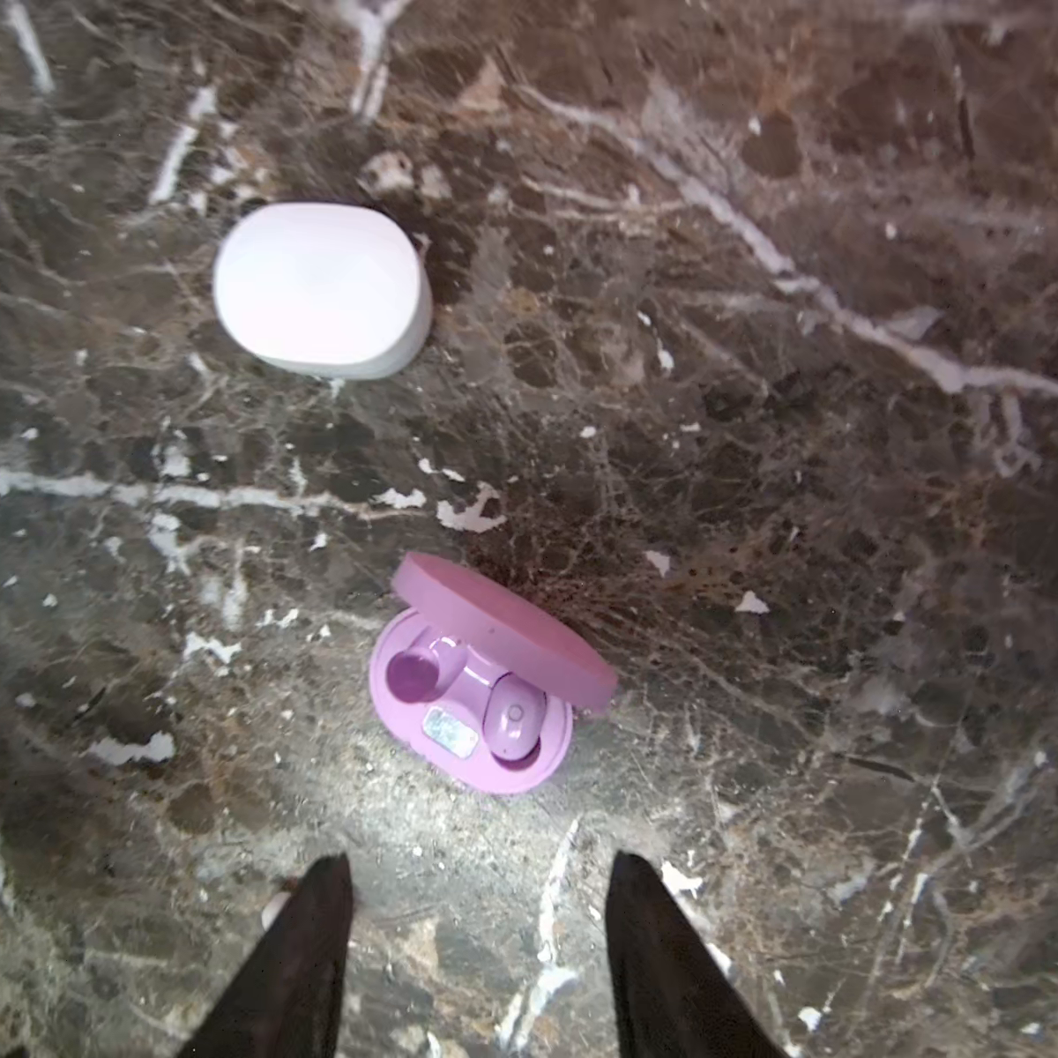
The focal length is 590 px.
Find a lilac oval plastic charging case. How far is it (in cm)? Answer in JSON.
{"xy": [454, 666], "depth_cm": 16.8}
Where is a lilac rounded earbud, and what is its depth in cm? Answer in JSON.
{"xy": [512, 721], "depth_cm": 15.6}
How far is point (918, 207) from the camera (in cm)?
16.2
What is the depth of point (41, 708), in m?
0.205
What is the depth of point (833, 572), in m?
0.167
